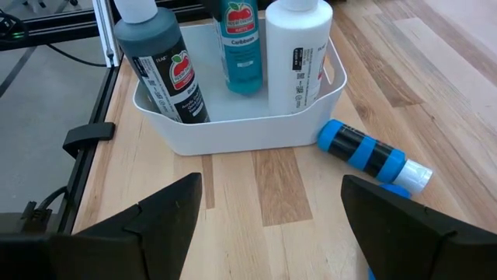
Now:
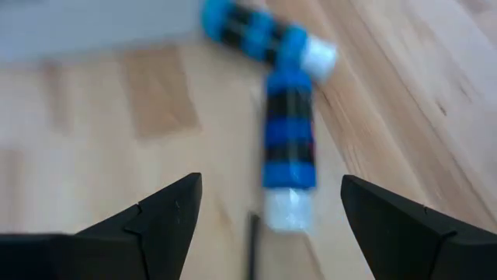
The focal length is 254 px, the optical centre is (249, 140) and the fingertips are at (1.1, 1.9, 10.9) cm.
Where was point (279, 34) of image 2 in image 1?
[383, 155]
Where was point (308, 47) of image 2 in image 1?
[405, 167]
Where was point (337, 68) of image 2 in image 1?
[430, 185]
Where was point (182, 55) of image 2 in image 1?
[296, 158]
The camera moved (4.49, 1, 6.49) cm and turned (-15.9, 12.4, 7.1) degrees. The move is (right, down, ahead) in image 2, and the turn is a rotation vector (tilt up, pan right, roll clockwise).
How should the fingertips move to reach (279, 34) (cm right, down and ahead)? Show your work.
Match in image 1: (383, 155)
Lens distortion: small
With the camera's turn undone = (383, 155) rotated by (15.9, -12.4, -7.1) degrees = (318, 73)
Shift in x = 318 - 279 = 39 px
Pixels from centre = 318 - 249 = 69 px
Depth = (focal length * move right - pixels from centre * move ahead) / shift = (254 * 4.49 - 69 * 6.49) / 39 = (1140.46 - 447.81) / 39 = 692.65 / 39 = 17.8 cm
Right of the camera = (x - centre x) * depth / focal length = (279 - 249) * 17.8 / 254 = 2.1 cm
Down from the camera = (y - centre y) * depth / focal length = (34 - 140) * 17.8 / 254 = -7.4 cm
Offset = (right, down, depth) - fingertips = (2.1, -7.4, 17.8) - (1.1, 1.9, 10.9) = (1.0, -9.3, 6.9) cm
If I closed now, would that point be between the fingertips? no
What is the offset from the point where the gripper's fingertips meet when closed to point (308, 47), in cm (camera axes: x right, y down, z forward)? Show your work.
Match in image 1: (405, 167)
Lens distortion: small
With the camera's turn undone = (405, 167) rotated by (15.9, -12.4, -7.1) degrees = (337, 82)
Shift in y = 82 - 47 = 35 px
Pixels from centre = 82 - 140 = -58 px
Depth = (focal length * move down - pixels from centre * move ahead) / shift = (254 * 1 - (-58) * 6.49) / 35 = (254 - (-376.42)) / 35 = 630.42 / 35 = 18.0 cm
Right of the camera = (x - centre x) * depth / focal length = (308 - 249) * 18.0 / 254 = 4.2 cm
Down from the camera = (y - centre y) * depth / focal length = (47 - 140) * 18.0 / 254 = -6.6 cm
Offset = (right, down, depth) - fingertips = (4.2, -6.6, 18.0) - (1.1, 1.9, 10.9) = (3.1, -8.5, 7.1) cm
If I closed now, would that point be between the fingertips? no
